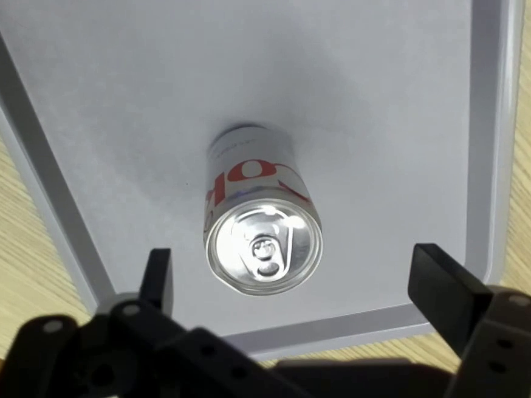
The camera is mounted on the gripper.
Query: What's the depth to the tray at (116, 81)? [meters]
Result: 0.271 m
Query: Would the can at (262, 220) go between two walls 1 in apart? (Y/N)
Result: N
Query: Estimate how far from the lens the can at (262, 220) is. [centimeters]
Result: 19.8 cm
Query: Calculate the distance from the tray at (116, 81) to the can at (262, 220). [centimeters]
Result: 13.7 cm
